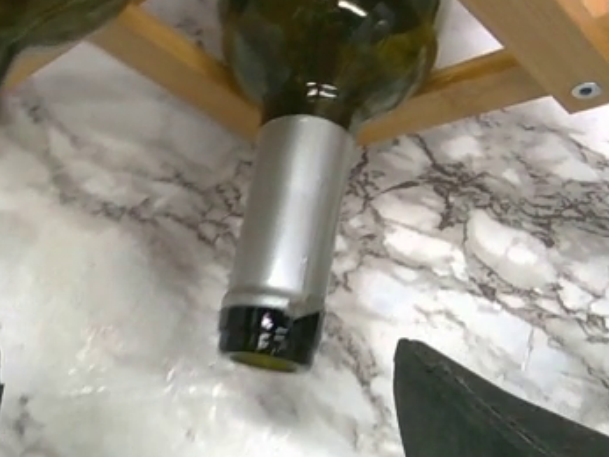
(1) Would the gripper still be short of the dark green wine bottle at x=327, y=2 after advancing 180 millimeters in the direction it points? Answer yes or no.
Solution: no
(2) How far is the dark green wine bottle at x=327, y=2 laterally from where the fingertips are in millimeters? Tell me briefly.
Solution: From here, 37 millimeters to the right.
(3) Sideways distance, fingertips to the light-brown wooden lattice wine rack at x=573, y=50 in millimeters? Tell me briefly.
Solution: Probably 101 millimeters to the right.
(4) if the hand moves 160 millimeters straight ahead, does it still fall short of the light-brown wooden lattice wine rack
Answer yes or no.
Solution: no
